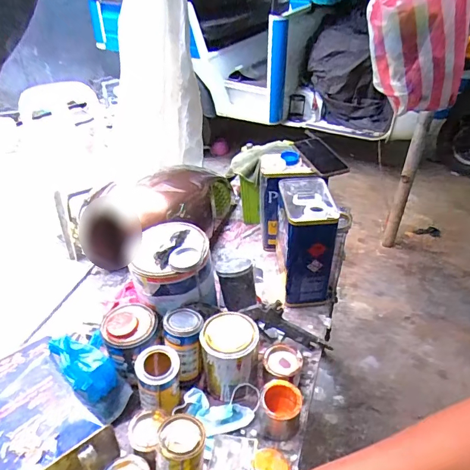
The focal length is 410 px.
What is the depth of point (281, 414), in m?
0.698
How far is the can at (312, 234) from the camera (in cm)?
97.2
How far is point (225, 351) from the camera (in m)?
0.731
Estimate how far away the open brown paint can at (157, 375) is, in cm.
71.7
